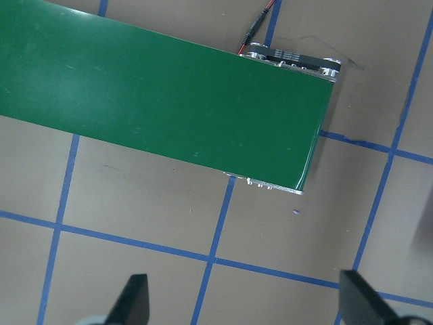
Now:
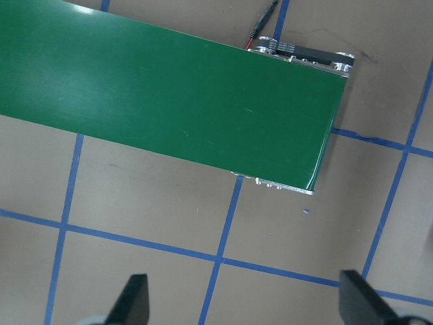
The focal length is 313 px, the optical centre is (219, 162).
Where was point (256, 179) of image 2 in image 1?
[248, 179]
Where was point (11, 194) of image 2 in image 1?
[7, 194]
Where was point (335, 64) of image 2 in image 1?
[323, 69]
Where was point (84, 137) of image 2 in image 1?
[80, 138]
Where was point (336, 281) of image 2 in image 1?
[327, 280]
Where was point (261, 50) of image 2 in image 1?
[252, 55]
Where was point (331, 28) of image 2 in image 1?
[320, 35]
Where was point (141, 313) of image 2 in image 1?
on the gripper
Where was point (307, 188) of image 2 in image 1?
[297, 188]
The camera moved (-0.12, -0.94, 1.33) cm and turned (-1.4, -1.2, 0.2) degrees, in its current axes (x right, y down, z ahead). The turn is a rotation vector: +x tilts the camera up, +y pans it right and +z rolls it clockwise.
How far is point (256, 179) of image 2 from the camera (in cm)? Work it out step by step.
In image 1: (248, 179)
Lens distortion: small
Without the rotation = (248, 179) rotated by (1.4, 1.2, -0.2) degrees = (255, 171)
Shift in y = 171 - 179 = -8 px, too small to triangulate
Estimated depth ≈ 40.2 cm
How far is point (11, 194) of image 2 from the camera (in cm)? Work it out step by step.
In image 1: (7, 194)
Lens distortion: small
Without the rotation = (7, 194) rotated by (1.4, 1.2, -0.2) degrees = (17, 187)
Shift in y = 187 - 194 = -7 px, too small to triangulate
Estimated depth ≈ 46.7 cm
